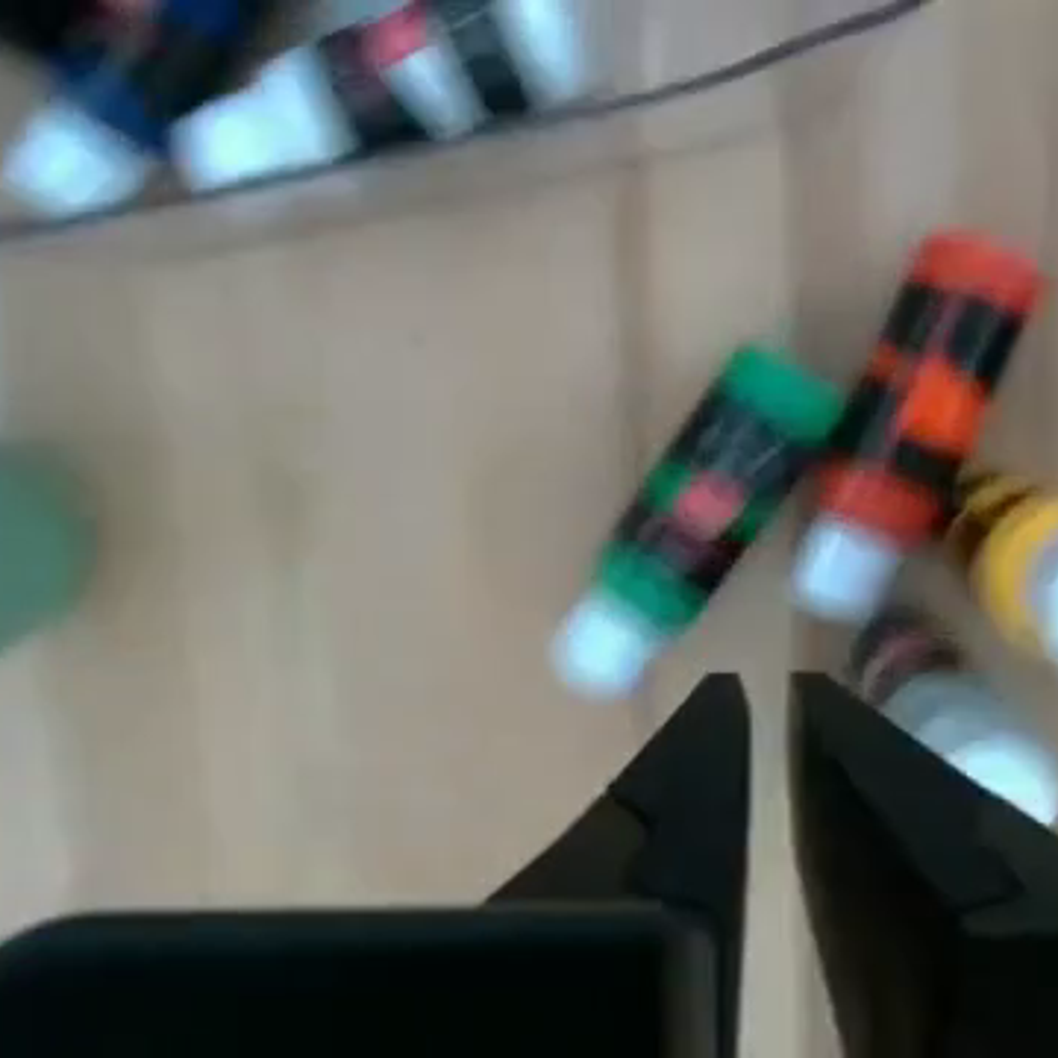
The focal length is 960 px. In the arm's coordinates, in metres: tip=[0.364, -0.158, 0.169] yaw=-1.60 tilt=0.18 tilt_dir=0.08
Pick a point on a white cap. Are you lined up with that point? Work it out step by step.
White cap: at (847, 556)
Where the gripper would land: (722, 526)
Error right in the image ≈ 0.031 m
Error up in the image ≈ -0.008 m
Image right, in the arm's axes = (cos(yaw), sin(yaw)) = (cos(-1.60), sin(-1.60)) = (-0.029, -1.000)
Image up, in the arm's axes = (-sin(yaw), cos(yaw)) = (1.000, -0.029)
Move = error right * image right + error up * image up = 0.031 * (-0.029, -1.000) + (-0.008) * (1.000, -0.029) = (-0.009, -0.031) m
Goal = tip + move = (0.364, -0.158) + (-0.009, -0.031) = (0.355, -0.189) m
Length of the move = sqrt((-0.009)^2 + (-0.031)^2) = 0.032 m
Lined up (within 0.02 m)? 0.032 >= 0.02, so no
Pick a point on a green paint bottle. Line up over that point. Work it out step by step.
Green paint bottle: at (736, 459)
Where the gripper would land: (722, 526)
Error right in the image ≈ 0.003 m
Error up in the image ≈ 0.017 m
Image right, in the arm's axes = (cos(yaw), sin(yaw)) = (cos(-1.60), sin(-1.60)) = (-0.029, -1.000)
Image up, in the arm's axes = (-sin(yaw), cos(yaw)) = (1.000, -0.029)
Move = error right * image right + error up * image up = 0.003 * (-0.029, -1.000) + 0.017 * (1.000, -0.029) = (0.017, -0.003) m
Goal = tip + move = (0.364, -0.158) + (0.017, -0.003) = (0.381, -0.161) m
Length of the move = sqrt(0.017^2 + (-0.003)^2) = 0.017 m
Lined up before moving (within 0.02 m)? 0.017 < 0.02, so yes
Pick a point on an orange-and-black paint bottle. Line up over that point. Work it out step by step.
Orange-and-black paint bottle: at (906, 436)
Where the gripper would land: (722, 526)
Error right in the image ≈ 0.044 m
Error up in the image ≈ 0.023 m
Image right, in the arm's axes = (cos(yaw), sin(yaw)) = (cos(-1.60), sin(-1.60)) = (-0.029, -1.000)
Image up, in the arm's axes = (-sin(yaw), cos(yaw)) = (1.000, -0.029)
Move = error right * image right + error up * image up = 0.044 * (-0.029, -1.000) + 0.023 * (1.000, -0.029) = (0.022, -0.045) m
Goal = tip + move = (0.364, -0.158) + (0.022, -0.045) = (0.386, -0.203) m
Length of the move = sqrt(0.022^2 + (-0.045)^2) = 0.050 m
Lined up before moving (within 0.02 m)? 0.050 >= 0.02, so no
